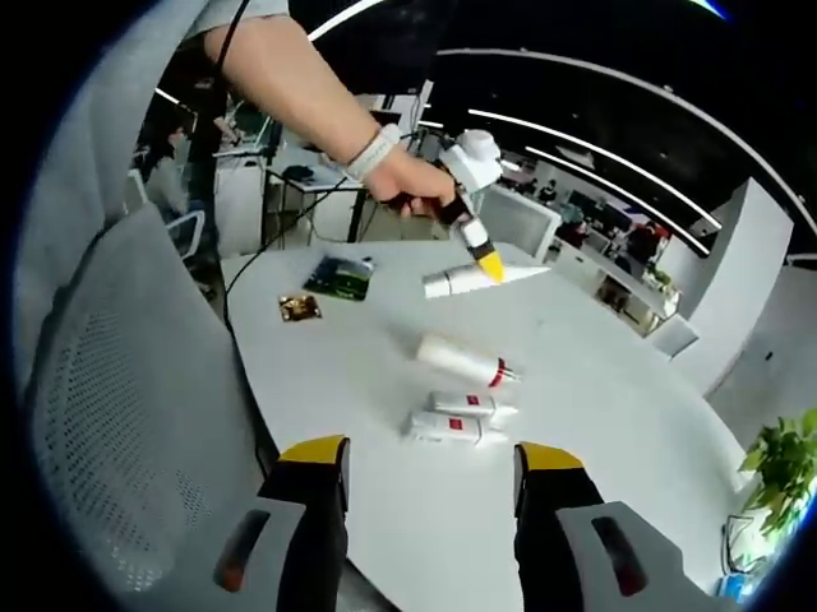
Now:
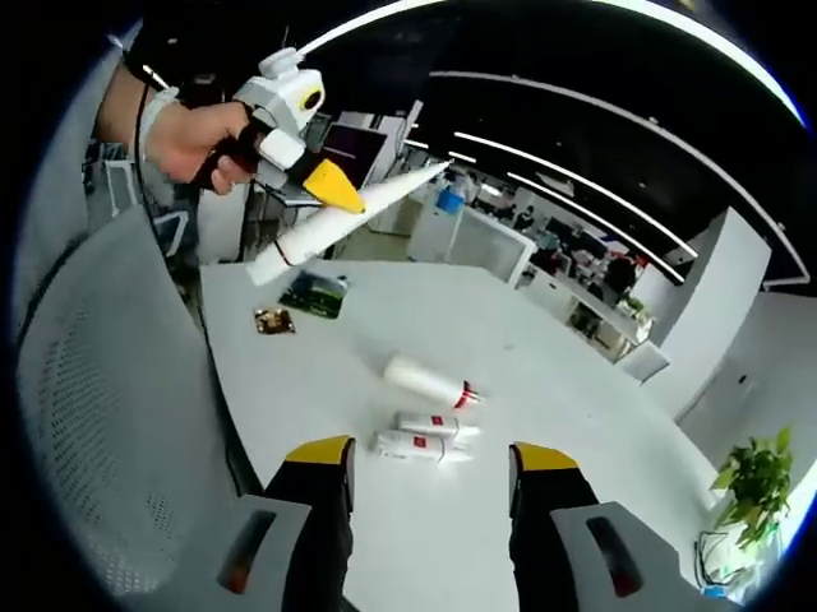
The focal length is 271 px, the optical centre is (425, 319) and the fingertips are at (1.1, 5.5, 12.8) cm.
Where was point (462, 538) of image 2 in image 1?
[499, 523]
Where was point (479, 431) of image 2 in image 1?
[515, 411]
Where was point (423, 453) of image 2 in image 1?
[459, 435]
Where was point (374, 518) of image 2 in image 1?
[405, 501]
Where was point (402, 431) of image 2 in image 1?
[437, 413]
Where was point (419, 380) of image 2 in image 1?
[452, 360]
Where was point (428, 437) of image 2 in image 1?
[464, 419]
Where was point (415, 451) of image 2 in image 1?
[451, 434]
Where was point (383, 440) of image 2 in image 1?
[417, 423]
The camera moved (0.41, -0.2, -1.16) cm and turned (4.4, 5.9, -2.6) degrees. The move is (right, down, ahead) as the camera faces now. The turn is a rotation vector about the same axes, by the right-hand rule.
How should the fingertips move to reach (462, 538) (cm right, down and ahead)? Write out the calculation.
Match in image 1: (499, 523)
Lens distortion: too large to triangulate
Estimated depth: about 21.7 cm
Right of the camera: about 4.0 cm
Down from the camera: about 23.5 cm
From the fingertips = (right, down, depth) - fingertips = (4.0, 23.5, 21.7) - (1.1, 5.5, 12.8) = (2.9, 18.0, 8.9) cm
Is that point where the fingertips would close? no
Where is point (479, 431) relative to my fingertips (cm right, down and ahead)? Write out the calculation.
Match in image 1: (515, 411)
Lens distortion: small
Without the rotation = (515, 411) rotated by (-4.4, -5.9, 2.6) degrees = (482, 435)
Parallax in y = 435 - 431 = 4 px, too small to triangulate
Estimated depth: about 34.9 cm
Right of the camera: about 7.5 cm
Down from the camera: about 15.6 cm
From the fingertips = (right, down, depth) - fingertips = (7.5, 15.6, 34.9) - (1.1, 5.5, 12.8) = (6.4, 10.1, 22.1) cm
Is that point where the fingertips would close? no
